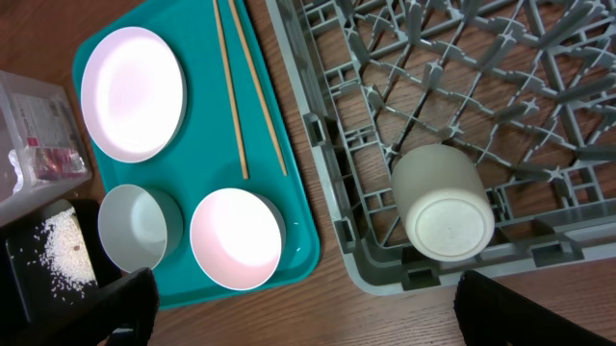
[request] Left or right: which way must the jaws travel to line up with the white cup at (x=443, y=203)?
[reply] right
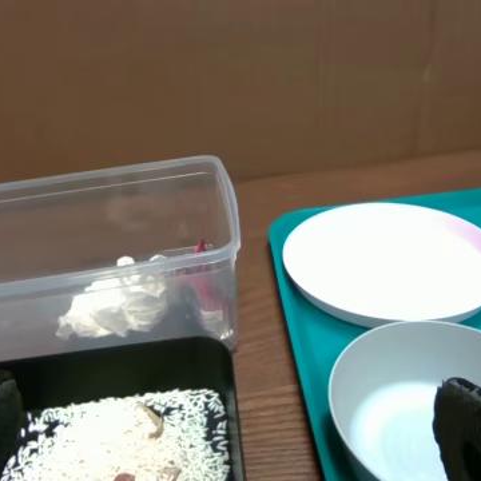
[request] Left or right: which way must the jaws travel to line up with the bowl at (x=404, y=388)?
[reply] right
